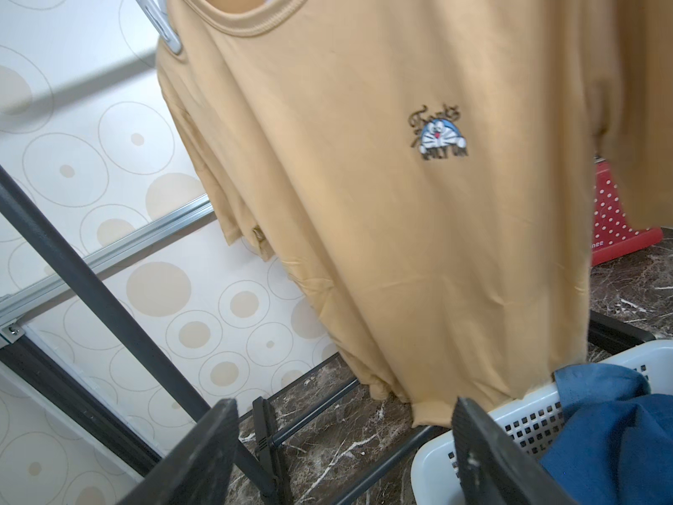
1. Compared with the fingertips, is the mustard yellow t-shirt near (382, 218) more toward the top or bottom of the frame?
The mustard yellow t-shirt near (382, 218) is closer to the top edge than the fingertips.
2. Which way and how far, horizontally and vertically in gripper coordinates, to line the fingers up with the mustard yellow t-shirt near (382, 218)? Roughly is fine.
It's 4 cm right and 2 cm down in the gripper's frame.
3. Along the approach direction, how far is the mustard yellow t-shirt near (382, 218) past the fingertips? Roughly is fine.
About 23 cm along the axis.
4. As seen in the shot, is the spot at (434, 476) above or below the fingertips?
The spot at (434, 476) appears below the fingertips in the shot.
